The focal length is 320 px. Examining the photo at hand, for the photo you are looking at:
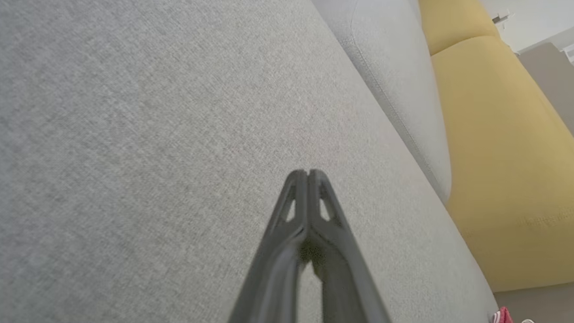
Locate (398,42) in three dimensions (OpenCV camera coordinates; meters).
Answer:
(0.287, -0.307, 0.796)

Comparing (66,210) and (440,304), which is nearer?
(66,210)

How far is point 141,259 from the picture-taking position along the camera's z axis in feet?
0.436

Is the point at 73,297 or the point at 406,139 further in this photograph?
the point at 406,139

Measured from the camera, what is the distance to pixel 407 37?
0.945 m

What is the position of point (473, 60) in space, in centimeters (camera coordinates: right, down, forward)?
(80.8, -43.8, 132.0)

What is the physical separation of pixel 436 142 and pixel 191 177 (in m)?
0.773

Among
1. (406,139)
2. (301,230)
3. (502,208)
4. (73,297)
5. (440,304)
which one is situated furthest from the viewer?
(502,208)

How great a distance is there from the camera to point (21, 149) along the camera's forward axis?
11.3cm

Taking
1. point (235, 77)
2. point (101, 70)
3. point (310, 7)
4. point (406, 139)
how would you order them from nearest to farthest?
point (101, 70) → point (235, 77) → point (310, 7) → point (406, 139)

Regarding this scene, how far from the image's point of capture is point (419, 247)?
0.338 m

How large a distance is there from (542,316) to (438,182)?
1.600 feet

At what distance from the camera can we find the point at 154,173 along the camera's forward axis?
0.146 metres

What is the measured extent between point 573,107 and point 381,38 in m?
1.092

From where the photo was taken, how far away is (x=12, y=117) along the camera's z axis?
0.374ft

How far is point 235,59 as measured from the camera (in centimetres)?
20.9

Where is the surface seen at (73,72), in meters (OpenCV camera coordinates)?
(-0.087, -0.036, 0.132)

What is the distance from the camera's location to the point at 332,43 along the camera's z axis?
37.7 centimetres

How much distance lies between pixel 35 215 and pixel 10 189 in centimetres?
1.2

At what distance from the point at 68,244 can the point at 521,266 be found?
1000mm

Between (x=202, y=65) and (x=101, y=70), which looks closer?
(x=101, y=70)

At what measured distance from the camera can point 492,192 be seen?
32.23 inches

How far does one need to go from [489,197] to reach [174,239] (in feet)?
2.921
